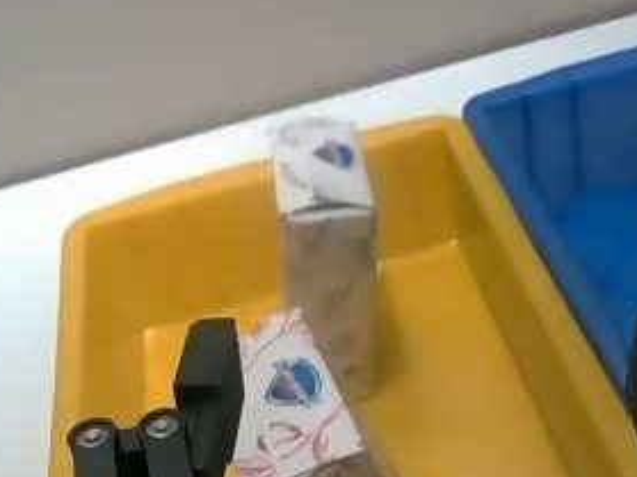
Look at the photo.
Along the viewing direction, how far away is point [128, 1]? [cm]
Roughly 49.8 centimeters from the viewpoint.

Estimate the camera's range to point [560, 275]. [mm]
318 millimeters, roughly.

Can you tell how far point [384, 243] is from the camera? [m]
About 0.444 meters.

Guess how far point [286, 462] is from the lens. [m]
That's 0.235 meters.

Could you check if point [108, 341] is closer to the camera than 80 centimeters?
Yes

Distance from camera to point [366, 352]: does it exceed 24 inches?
No

